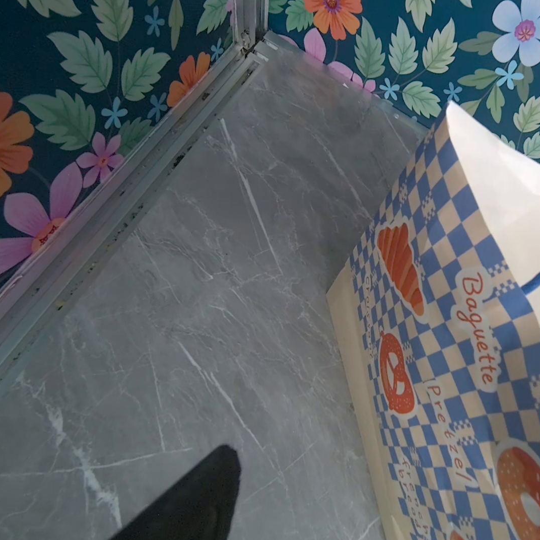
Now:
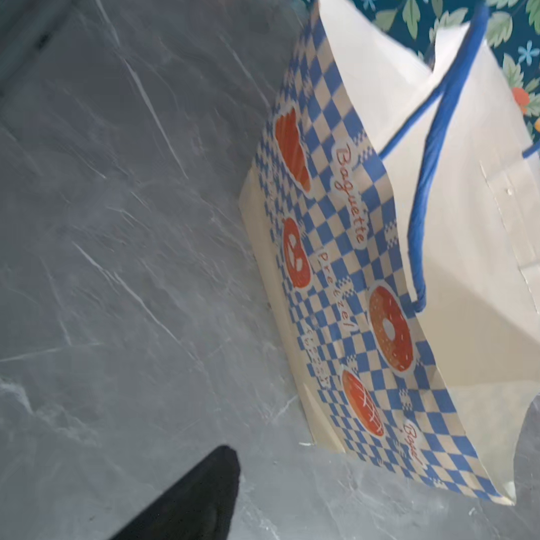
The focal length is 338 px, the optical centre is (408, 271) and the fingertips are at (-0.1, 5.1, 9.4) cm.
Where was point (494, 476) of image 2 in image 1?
out of view
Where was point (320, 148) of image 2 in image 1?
[440, 272]
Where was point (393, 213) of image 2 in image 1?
out of view
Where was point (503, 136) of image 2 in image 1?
out of view
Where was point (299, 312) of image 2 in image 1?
[394, 437]
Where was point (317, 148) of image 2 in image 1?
[436, 272]
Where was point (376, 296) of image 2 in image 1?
[510, 458]
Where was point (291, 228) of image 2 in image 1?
[392, 346]
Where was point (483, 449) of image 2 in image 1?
out of view
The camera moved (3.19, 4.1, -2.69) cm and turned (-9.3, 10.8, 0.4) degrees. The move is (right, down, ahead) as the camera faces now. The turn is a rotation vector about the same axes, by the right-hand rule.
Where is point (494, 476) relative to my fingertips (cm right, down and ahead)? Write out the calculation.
Same point in image 1: out of view, so can't triangulate
Depth ≈ 16.0 cm
Right of the camera ≈ 4.1 cm
Down from the camera ≈ 9.1 cm
Offset = (right, down, depth) − fingertips = (4.1, 9.1, 16.0) − (-0.1, 5.1, 9.4) = (4.2, 4.0, 6.6) cm
Would the fingertips close on that exact spot? no
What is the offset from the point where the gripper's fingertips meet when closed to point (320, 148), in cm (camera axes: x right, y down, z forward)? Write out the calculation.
Same point in image 1: (440, 272)
Lens distortion: small, but non-square pixels can throw off triangulation
Depth ≈ 18.8 cm
Right of the camera ≈ -4.9 cm
Down from the camera ≈ -6.4 cm
Offset = (right, down, depth) − fingertips = (-4.9, -6.4, 18.8) − (-0.1, 5.1, 9.4) = (-4.8, -11.5, 9.4) cm
Would the fingertips close on that exact spot? no
